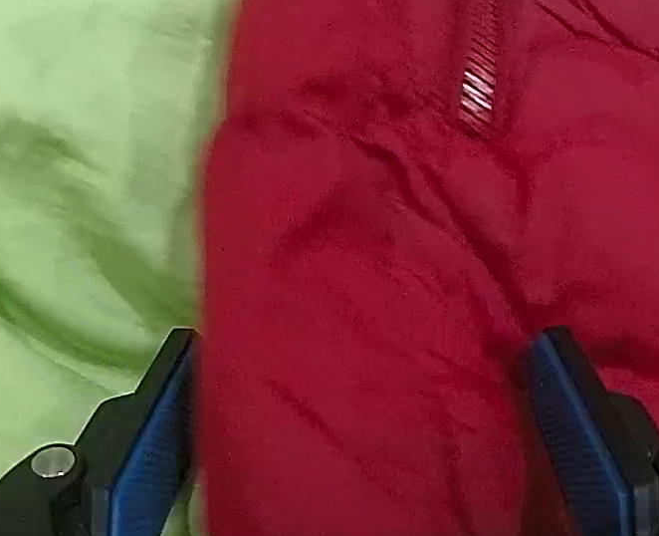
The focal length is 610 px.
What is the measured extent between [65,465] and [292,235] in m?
0.064

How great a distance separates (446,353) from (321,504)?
0.041 m

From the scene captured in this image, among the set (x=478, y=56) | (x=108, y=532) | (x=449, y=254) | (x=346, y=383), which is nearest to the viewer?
(x=108, y=532)

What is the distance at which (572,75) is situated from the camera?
0.547 ft

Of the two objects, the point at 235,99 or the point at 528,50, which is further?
the point at 528,50

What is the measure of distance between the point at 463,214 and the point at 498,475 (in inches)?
2.36

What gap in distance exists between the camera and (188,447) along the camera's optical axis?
10.8cm

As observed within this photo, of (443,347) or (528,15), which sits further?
(528,15)

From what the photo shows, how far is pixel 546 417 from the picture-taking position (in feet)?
0.343

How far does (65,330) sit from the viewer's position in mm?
135

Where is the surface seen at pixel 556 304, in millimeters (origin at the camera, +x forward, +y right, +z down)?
(140, 54, 10)

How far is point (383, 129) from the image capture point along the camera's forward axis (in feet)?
0.465

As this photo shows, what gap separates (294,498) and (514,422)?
0.164 feet

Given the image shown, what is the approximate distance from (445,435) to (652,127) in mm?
118

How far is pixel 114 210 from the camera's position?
140mm

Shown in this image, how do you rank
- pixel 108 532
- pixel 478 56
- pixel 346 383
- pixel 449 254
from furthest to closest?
pixel 478 56
pixel 449 254
pixel 346 383
pixel 108 532

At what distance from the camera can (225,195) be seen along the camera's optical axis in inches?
4.90

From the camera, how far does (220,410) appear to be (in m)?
0.108

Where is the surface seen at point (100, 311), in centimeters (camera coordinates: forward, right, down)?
(13.8, -5.4, 1.1)

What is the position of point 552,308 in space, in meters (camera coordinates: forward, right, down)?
(0.140, 0.053, 0.011)

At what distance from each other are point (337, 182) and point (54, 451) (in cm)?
7.9

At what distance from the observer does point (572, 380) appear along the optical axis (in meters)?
0.097

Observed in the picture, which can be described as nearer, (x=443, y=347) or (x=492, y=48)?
(x=443, y=347)
